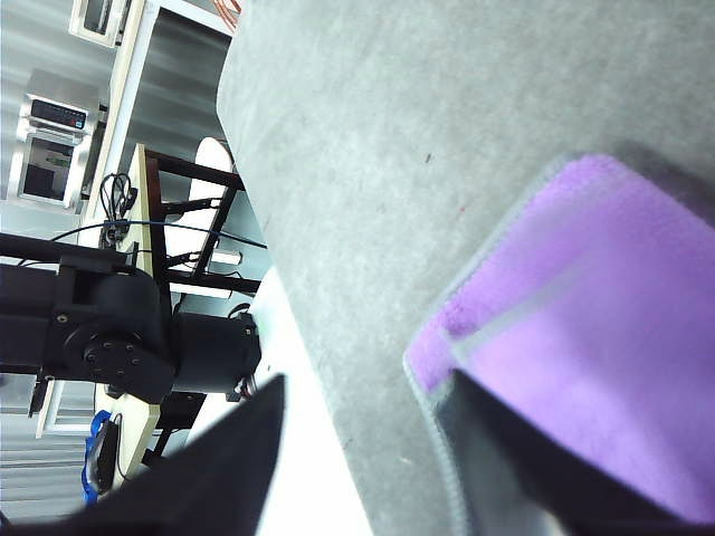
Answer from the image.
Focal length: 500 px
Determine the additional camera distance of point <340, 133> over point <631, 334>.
Approximately 20.2cm.
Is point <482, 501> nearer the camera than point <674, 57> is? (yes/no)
Yes
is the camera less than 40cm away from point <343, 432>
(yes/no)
Yes
